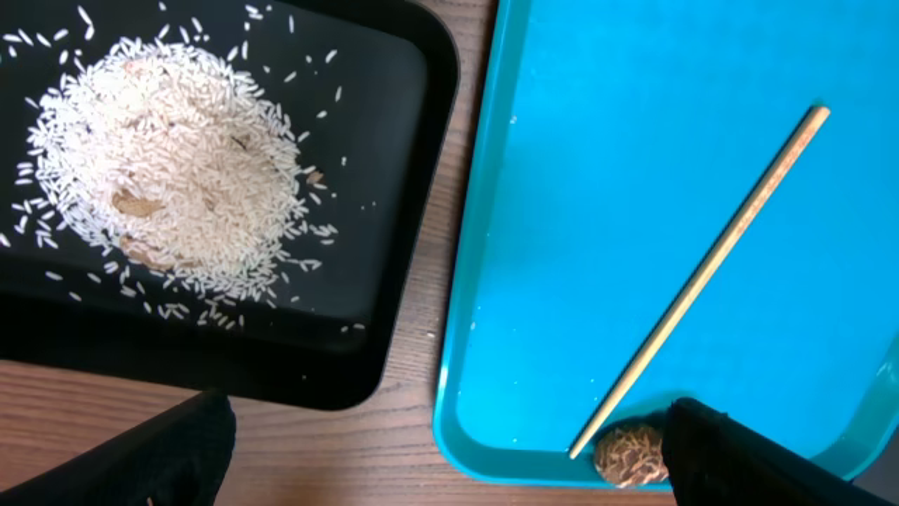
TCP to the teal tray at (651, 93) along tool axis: 16.4 centimetres
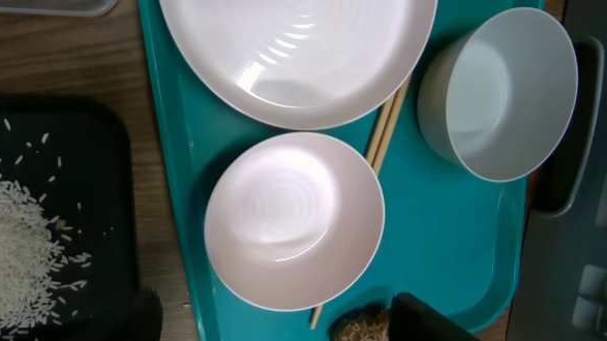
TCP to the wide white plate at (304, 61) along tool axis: 17.8 centimetres
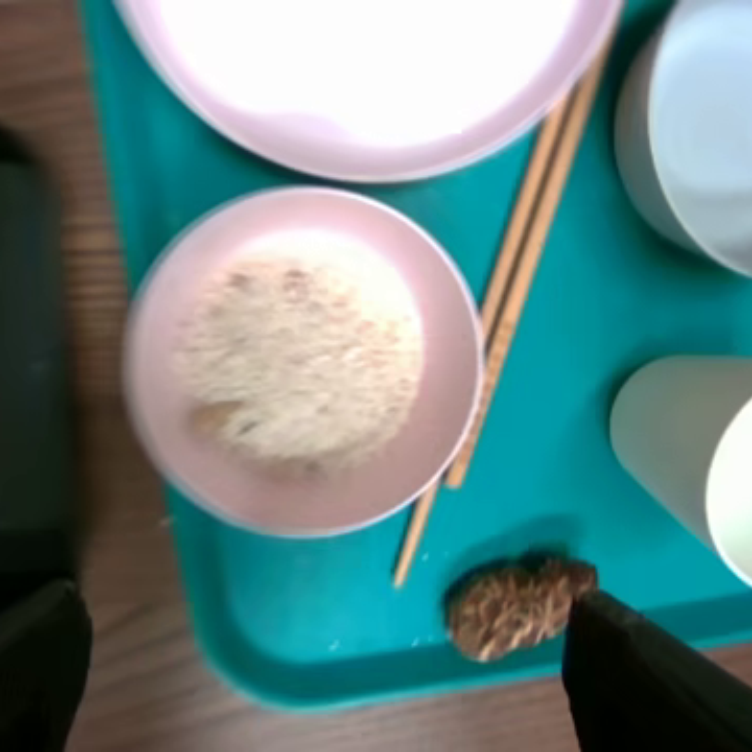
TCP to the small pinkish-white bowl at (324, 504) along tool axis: 13.7 centimetres
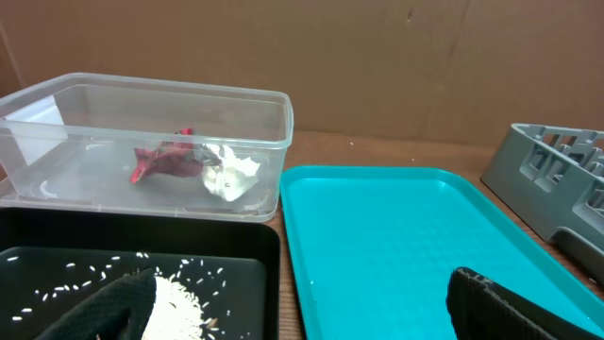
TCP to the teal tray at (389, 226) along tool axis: 24.6 centimetres
